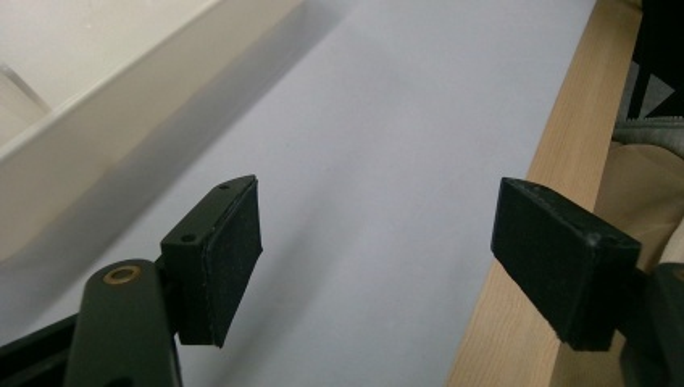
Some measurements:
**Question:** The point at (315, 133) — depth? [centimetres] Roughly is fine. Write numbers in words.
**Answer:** Eighteen centimetres.

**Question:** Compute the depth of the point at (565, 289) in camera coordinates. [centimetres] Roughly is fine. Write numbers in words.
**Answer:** Seven centimetres.

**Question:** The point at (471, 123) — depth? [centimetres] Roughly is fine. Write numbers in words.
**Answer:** Twenty centimetres.

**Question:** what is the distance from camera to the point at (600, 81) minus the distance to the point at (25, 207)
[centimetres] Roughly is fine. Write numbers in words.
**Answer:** Thirteen centimetres.

